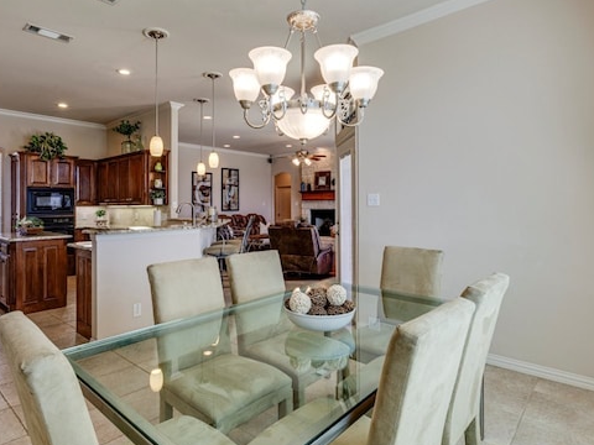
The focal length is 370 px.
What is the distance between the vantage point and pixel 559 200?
267 centimetres

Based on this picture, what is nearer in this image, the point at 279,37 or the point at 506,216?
the point at 506,216

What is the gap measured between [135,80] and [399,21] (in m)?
3.37

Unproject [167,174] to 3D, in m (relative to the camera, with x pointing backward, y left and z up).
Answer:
(-6.18, 2.21, 0.81)

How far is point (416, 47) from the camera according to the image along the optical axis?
3.22 metres

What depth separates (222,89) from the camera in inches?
205

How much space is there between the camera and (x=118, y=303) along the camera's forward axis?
3.36 m

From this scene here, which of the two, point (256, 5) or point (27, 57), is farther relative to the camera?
point (27, 57)

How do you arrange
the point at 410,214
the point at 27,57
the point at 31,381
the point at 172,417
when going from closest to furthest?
the point at 31,381
the point at 172,417
the point at 410,214
the point at 27,57

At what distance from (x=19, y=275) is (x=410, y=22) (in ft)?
15.9

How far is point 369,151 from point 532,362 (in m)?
2.11

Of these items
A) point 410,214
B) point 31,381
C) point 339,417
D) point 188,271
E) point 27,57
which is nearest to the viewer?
point 31,381

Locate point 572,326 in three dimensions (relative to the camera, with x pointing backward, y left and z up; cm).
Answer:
(-268, -189, -72)

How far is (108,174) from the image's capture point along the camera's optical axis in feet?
22.3

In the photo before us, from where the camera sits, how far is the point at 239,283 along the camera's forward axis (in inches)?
95.8

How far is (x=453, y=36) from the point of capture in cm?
303

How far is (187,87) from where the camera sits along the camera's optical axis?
5.03 meters

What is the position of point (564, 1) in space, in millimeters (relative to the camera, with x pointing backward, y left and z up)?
(-2594, -1831, 1519)

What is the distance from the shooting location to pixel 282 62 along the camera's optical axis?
2.01 metres

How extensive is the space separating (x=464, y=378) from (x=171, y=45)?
3.80m

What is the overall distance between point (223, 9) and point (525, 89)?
2417 mm

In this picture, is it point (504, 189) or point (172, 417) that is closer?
point (172, 417)

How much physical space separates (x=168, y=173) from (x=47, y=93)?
6.72ft
